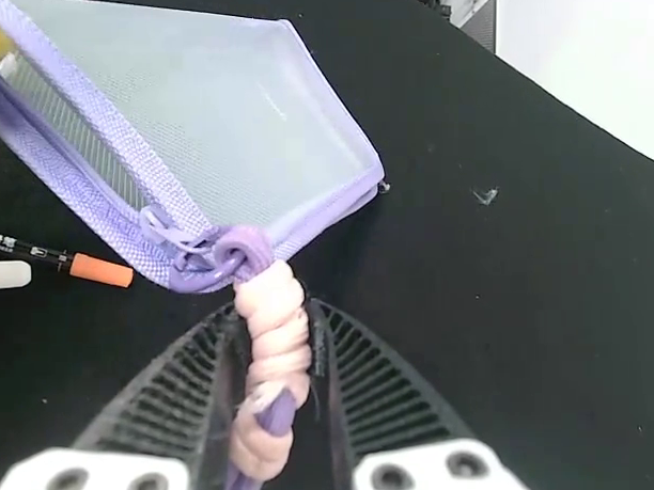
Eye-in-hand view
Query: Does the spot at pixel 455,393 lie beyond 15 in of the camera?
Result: No
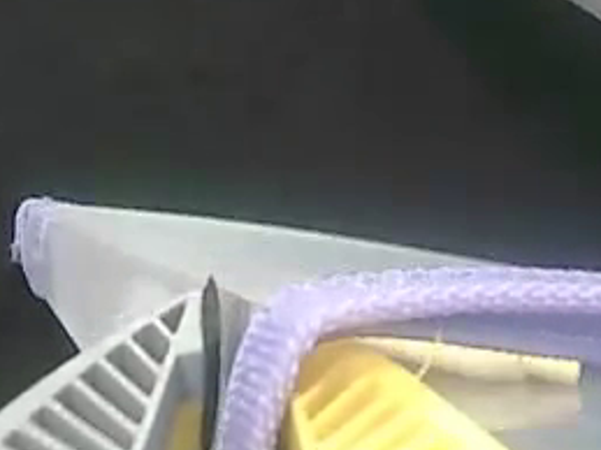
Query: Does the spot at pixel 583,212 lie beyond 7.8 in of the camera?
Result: Yes
